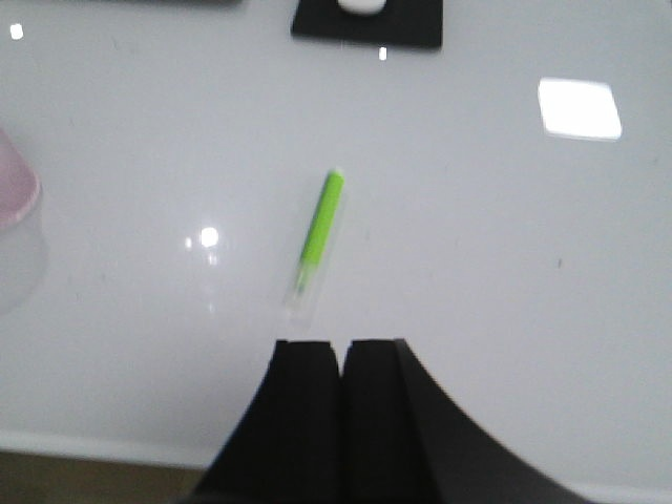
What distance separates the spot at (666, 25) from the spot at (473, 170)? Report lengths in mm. approximately 332 millimeters
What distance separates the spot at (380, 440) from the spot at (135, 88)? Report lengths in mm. approximately 479 millimeters
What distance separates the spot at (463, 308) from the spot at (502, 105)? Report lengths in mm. approximately 223 millimeters
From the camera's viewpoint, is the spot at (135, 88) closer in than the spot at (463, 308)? no
